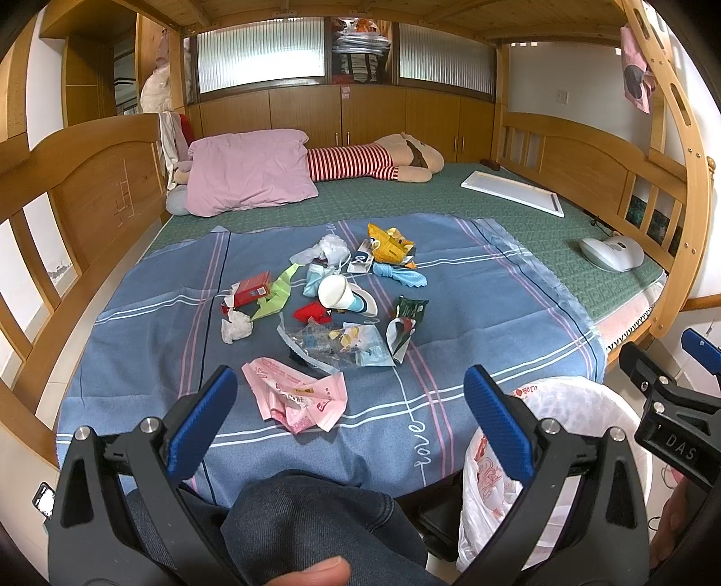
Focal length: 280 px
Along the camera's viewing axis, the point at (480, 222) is 30.8 in out.
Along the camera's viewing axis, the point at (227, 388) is 3.8 in out.
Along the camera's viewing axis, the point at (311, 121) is 50.9 in out.
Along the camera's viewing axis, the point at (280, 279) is 19.2 in out.
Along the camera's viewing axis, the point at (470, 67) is 48.7 in out.
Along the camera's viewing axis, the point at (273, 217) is 33.6 in out.
